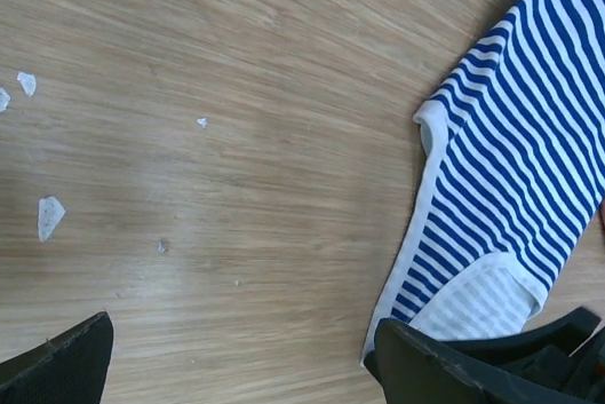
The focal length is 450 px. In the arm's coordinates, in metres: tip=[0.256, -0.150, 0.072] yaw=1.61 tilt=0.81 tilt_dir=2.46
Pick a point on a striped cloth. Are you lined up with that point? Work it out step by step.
Striped cloth: at (522, 131)
Where the gripper would land, going straight down: (168, 276)
Offset right in the image ≈ 0.252 m
Offset up in the image ≈ 0.061 m
Image right, in the arm's axes = (cos(yaw), sin(yaw)) = (cos(1.61), sin(1.61)) = (-0.039, 0.999)
Image up, in the arm's axes = (-sin(yaw), cos(yaw)) = (-0.999, -0.039)
Move = offset right × image right + offset up × image up = 0.252 × (-0.039, 0.999) + 0.061 × (-0.999, -0.039) = (-0.071, 0.249) m
Goal = tip + move = (0.256, -0.150) + (-0.071, 0.249) = (0.185, 0.099) m
Distance to move = √((-0.071)² + 0.249²) = 0.259 m
Lined up (within 0.02 m)? 0.259 ≥ 0.02, so no
